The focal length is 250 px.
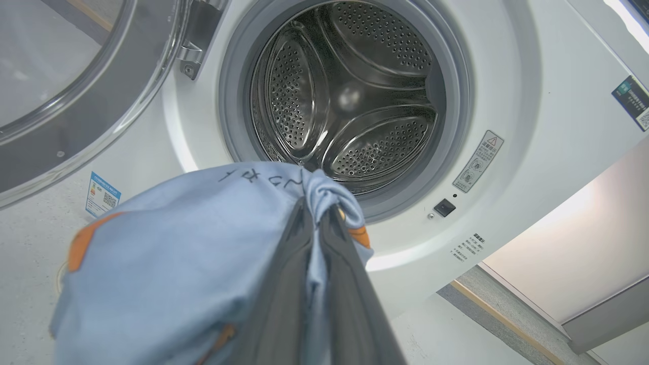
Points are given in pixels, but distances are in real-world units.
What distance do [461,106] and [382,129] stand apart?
0.338 metres

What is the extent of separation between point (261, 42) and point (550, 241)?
5.806 feet

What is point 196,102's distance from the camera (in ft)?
1.163

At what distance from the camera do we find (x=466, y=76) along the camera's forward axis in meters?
0.288

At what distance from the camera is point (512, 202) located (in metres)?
0.321

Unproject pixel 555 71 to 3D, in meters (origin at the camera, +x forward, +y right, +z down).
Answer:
(0.260, 0.254, -0.115)

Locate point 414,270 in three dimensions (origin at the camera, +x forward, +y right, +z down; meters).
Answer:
(0.385, 0.141, 0.146)

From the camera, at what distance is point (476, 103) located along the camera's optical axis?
0.300 meters

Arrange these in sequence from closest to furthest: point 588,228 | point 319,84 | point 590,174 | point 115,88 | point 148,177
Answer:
point 115,88 < point 590,174 < point 148,177 < point 319,84 < point 588,228

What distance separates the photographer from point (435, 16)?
0.270 m

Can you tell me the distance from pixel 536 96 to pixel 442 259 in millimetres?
245

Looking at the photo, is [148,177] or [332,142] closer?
[148,177]

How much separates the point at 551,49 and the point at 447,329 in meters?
1.119

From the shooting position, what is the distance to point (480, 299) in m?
1.155

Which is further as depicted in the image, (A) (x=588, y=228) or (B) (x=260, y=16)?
(A) (x=588, y=228)

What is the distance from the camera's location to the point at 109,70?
21.5 centimetres

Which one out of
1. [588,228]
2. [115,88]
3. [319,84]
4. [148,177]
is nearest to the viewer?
[115,88]

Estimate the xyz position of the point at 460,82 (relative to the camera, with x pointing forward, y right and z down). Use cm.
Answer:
(29.2, 16.3, -11.2)

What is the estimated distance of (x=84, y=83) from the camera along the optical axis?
21.4 cm

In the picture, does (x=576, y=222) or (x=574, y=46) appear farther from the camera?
(x=576, y=222)

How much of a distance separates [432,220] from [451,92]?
181 millimetres

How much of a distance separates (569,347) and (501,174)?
1.924 m

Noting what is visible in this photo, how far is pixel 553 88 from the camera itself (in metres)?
0.266
